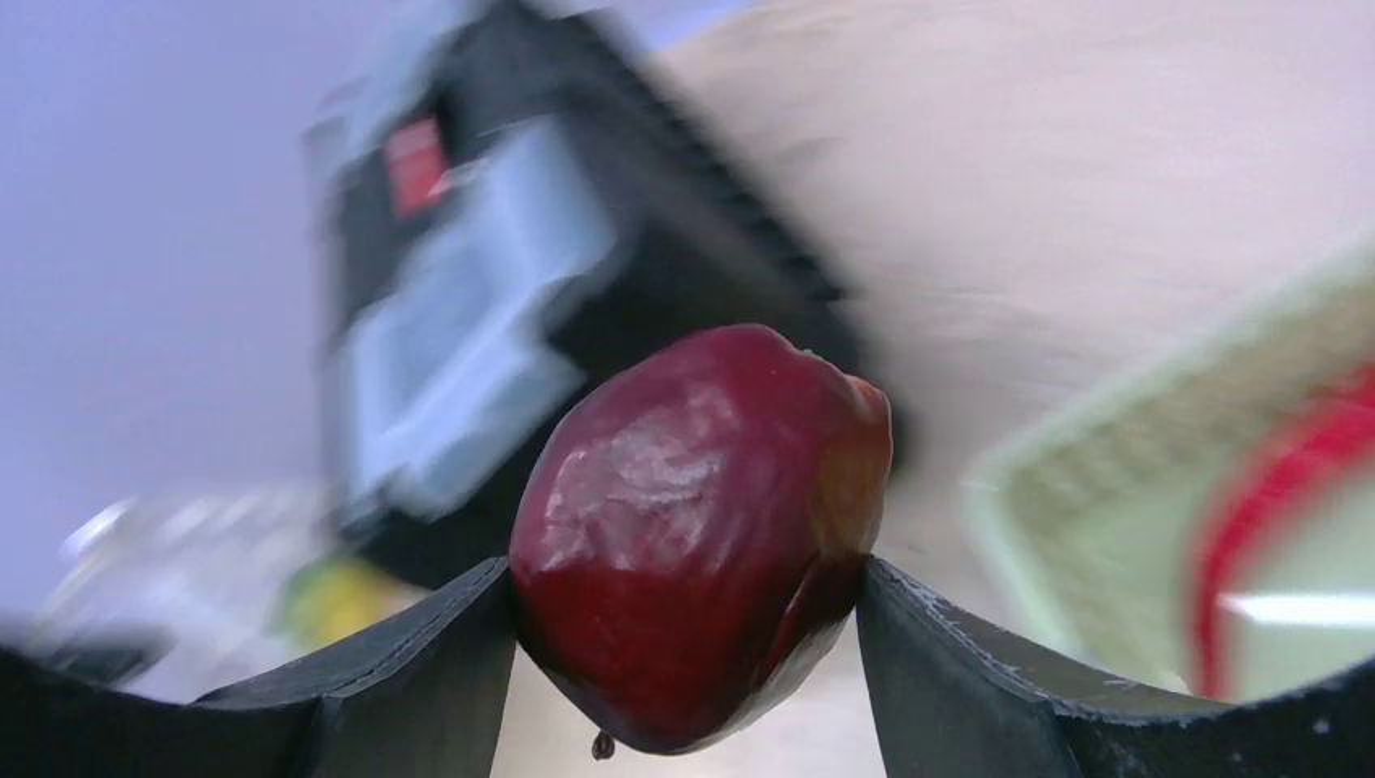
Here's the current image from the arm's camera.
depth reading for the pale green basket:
256 mm
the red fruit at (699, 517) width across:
66 mm
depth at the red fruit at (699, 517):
121 mm
